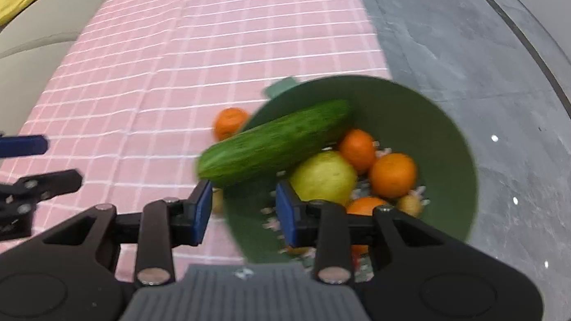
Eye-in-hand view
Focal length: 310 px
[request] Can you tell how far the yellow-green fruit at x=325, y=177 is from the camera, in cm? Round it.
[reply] 23 cm or so.
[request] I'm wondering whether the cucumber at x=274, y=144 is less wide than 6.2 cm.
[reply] yes
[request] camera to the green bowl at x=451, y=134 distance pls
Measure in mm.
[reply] 209 mm from the camera.
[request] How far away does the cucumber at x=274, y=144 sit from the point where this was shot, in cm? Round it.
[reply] I'd say 22 cm.
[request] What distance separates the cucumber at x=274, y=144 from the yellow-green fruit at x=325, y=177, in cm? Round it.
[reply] Close to 5 cm.
